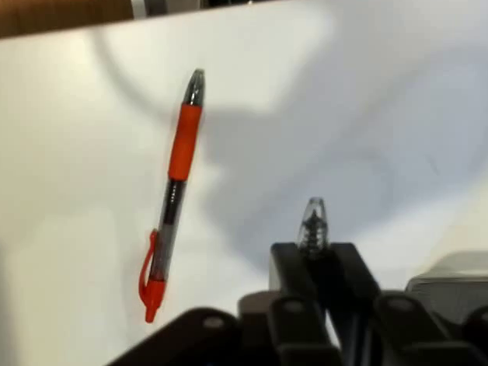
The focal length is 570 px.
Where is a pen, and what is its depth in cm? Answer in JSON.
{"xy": [184, 144], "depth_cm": 28.0}
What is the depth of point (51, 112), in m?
0.281
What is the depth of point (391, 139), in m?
0.295
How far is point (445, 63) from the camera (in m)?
0.282
